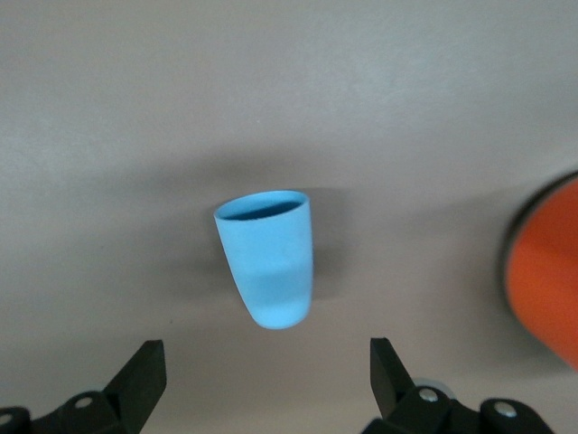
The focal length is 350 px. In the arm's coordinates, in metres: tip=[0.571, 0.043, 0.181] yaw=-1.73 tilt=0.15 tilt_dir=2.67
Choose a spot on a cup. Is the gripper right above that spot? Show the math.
Cup: pixel (269, 263)
Going straight down, the gripper lands at: (282, 256)
Offset right in the image ≈ -0.010 m
Offset up in the image ≈ -0.005 m
Image right, in the arm's axes = (cos(yaw), sin(yaw)) = (cos(-1.73), sin(-1.73)) = (-0.159, -0.987)
Image up, in the arm's axes = (-sin(yaw), cos(yaw)) = (0.987, -0.159)
Move = offset right · image right + offset up · image up = -0.010 · (-0.159, -0.987) + (-0.005) · (0.987, -0.159) = (-0.003, 0.011) m
Goal = tip + move = (0.571, 0.043) + (-0.003, 0.011) = (0.568, 0.054) m
Distance to move = √((-0.003)² + 0.011²) = 0.011 m
Lined up (within 0.02 m)? 0.011 < 0.02, so yes
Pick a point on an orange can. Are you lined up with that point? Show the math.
Orange can: pixel (546, 270)
Going straight down, the gripper lands at: (282, 256)
Offset right in the image ≈ 0.204 m
Offset up in the image ≈ -0.009 m
Image right, in the arm's axes = (cos(yaw), sin(yaw)) = (cos(-1.73), sin(-1.73)) = (-0.159, -0.987)
Image up, in the arm's axes = (-sin(yaw), cos(yaw)) = (0.987, -0.159)
Move = offset right · image right + offset up · image up = 0.204 · (-0.159, -0.987) + (-0.009) · (0.987, -0.159) = (-0.041, -0.200) m
Goal = tip + move = (0.571, 0.043) + (-0.041, -0.200) = (0.530, -0.157) m
Distance to move = √((-0.041)² + (-0.200)²) = 0.204 m
Lined up (within 0.02 m)? 0.204 ≥ 0.02, so no
